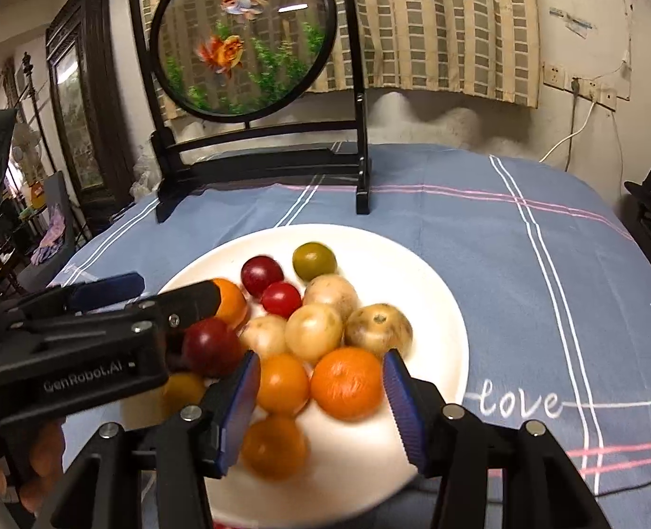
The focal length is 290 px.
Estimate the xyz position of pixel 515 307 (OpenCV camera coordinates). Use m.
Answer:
(0.163, 0.034, 0.209)

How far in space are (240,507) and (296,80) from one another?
446 millimetres

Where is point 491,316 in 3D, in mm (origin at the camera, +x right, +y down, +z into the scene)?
(137, 41, 209)

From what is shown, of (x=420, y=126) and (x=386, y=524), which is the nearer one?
(x=386, y=524)

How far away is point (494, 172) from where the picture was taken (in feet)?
1.297

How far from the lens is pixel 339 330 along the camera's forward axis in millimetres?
177

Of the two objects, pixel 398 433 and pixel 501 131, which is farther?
pixel 501 131

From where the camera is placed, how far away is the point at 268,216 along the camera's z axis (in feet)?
1.258

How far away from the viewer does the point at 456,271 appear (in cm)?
25.5

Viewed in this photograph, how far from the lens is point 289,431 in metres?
0.136

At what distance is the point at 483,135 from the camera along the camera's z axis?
32.84 inches

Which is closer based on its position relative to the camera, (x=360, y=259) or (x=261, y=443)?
(x=261, y=443)

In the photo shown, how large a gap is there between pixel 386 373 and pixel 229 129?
4.087 ft

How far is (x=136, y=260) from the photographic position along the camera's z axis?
349mm

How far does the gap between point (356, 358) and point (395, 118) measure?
96.5 cm

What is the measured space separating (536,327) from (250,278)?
24.2 cm

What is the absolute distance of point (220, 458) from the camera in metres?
0.060
